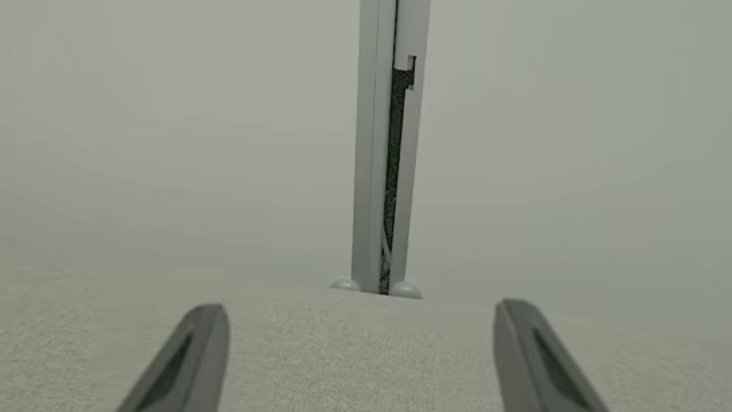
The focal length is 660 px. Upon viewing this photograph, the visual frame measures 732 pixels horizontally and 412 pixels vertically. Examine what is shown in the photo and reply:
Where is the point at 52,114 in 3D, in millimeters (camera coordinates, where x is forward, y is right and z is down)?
(772, -367, -106)

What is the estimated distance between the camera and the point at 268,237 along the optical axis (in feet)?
2.580

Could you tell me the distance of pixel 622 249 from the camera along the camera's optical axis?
738mm

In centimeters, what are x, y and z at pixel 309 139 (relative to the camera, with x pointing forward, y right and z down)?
(74.6, -6.4, -7.3)

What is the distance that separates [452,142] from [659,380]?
15.26 inches

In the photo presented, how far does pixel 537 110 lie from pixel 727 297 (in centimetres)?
30.5

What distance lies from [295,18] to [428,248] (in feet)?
0.969

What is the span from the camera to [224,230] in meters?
0.791

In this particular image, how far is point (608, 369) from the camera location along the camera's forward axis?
1.316 ft

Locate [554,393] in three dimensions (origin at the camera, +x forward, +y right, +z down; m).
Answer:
(0.084, 0.024, 0.024)

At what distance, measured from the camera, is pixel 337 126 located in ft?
2.420

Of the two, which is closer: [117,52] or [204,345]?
[204,345]

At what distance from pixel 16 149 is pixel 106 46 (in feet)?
0.584

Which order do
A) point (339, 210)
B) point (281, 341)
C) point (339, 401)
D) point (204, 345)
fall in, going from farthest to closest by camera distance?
point (339, 210), point (281, 341), point (339, 401), point (204, 345)

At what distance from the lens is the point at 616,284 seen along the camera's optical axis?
2.467 ft

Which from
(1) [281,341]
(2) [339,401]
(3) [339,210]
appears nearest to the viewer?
(2) [339,401]

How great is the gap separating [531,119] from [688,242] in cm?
22.1

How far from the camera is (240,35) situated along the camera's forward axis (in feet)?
2.365

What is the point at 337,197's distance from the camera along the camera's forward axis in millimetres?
764

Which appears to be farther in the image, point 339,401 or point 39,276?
point 39,276

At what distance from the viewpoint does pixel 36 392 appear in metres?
0.328

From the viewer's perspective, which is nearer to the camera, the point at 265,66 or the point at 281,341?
the point at 281,341
